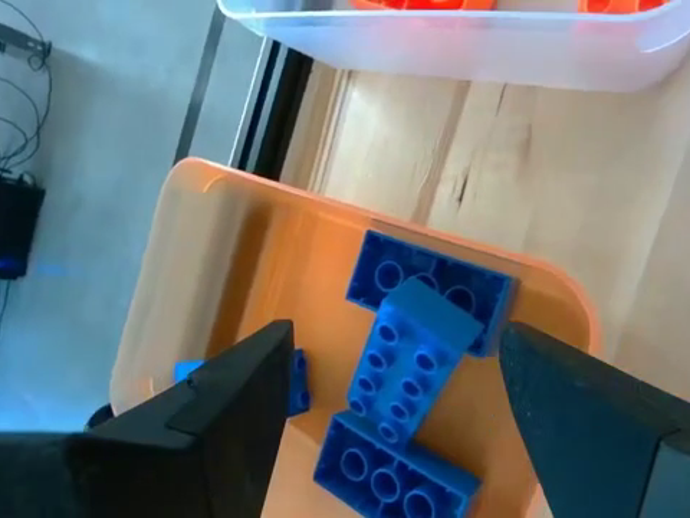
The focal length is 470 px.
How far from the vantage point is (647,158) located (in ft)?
0.543

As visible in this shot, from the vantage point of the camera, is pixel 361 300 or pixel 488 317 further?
pixel 361 300

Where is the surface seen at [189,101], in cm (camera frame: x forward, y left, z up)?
(175.9, 58.0, 58.7)

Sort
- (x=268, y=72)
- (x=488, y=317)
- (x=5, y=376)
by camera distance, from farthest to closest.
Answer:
1. (x=5, y=376)
2. (x=268, y=72)
3. (x=488, y=317)

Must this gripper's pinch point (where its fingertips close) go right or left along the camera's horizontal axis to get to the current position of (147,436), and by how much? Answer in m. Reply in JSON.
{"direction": "left", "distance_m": 0.039}

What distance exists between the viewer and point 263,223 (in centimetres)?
25.8

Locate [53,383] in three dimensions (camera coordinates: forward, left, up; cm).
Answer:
(219.6, 135.3, -57.9)

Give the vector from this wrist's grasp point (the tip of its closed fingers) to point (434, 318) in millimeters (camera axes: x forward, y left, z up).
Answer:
(48, -16, 0)

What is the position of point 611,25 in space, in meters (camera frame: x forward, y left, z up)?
(0.122, -0.072, 0.063)

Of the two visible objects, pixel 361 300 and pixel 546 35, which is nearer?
pixel 546 35

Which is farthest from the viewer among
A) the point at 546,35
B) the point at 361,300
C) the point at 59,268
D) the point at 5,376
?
the point at 5,376

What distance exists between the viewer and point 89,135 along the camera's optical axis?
2.169 meters

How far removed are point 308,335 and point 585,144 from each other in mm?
155

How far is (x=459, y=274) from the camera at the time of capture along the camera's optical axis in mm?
179

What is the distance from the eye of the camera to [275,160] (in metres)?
0.262

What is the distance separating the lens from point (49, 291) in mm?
2287

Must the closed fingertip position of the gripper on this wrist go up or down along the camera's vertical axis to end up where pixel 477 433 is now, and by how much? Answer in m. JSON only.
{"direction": "down", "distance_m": 0.052}

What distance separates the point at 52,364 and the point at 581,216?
256.4 centimetres

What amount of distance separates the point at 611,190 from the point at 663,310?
4.7 centimetres

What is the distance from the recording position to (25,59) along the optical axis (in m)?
2.538

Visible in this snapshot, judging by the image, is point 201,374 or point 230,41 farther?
point 230,41

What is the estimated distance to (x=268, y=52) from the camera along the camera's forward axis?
0.836ft

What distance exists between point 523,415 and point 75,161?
255.2 centimetres

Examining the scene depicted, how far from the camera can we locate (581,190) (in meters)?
0.177

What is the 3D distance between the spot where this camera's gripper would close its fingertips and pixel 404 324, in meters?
0.050

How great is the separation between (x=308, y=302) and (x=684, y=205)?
0.168 m

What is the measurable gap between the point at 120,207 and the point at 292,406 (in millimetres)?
2003
